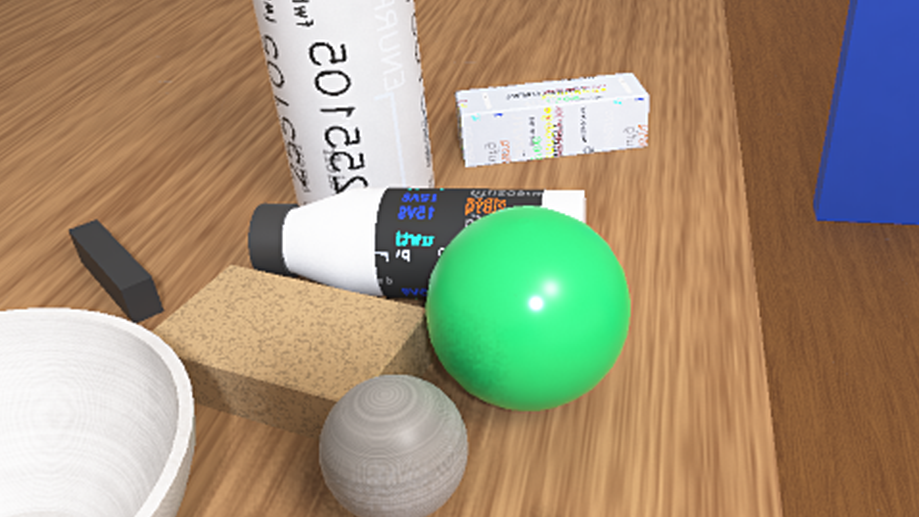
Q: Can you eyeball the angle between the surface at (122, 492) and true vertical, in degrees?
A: 44
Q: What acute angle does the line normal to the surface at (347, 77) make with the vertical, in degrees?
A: 90
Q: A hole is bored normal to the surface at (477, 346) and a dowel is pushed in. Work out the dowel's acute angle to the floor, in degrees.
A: 13
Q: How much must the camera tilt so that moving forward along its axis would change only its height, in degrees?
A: 57
